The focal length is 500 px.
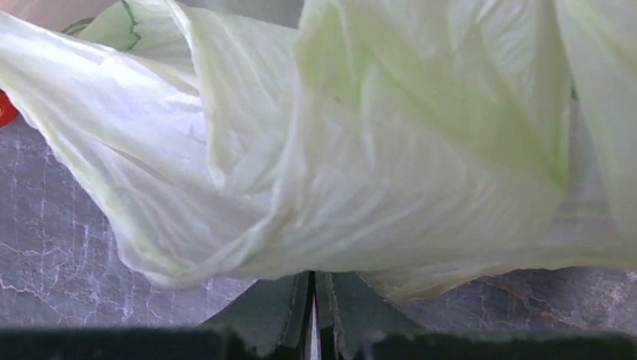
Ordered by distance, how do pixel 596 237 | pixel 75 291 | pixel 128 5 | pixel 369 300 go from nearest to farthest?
pixel 369 300
pixel 596 237
pixel 128 5
pixel 75 291

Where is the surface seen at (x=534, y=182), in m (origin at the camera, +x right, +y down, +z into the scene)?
(0.055, 0.001, 0.126)

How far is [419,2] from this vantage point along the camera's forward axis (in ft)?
0.414

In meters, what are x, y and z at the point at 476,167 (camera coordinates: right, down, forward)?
(0.040, -0.003, 0.125)

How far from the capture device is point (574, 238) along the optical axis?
0.126 meters

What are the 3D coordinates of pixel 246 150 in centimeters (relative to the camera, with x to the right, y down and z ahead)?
(-2.0, -0.8, 13.6)

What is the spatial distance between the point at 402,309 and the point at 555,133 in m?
0.065

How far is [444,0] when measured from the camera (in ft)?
0.410

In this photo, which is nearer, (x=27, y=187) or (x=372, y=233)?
(x=372, y=233)

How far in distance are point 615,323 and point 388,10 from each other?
0.322 ft

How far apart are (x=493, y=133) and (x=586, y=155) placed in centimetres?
2.3

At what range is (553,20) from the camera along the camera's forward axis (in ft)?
0.390

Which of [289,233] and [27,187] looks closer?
[289,233]

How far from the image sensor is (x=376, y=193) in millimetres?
126

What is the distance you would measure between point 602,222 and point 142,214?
0.418ft

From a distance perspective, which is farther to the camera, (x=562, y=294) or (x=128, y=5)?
(x=128, y=5)

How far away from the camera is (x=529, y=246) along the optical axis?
0.128 m

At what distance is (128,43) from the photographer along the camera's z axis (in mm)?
157

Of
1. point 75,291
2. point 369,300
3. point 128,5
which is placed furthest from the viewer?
point 75,291

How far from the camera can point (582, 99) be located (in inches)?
4.75

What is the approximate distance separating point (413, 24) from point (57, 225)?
0.164m

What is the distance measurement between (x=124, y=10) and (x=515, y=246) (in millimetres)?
134

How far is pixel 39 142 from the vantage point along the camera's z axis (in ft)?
0.666
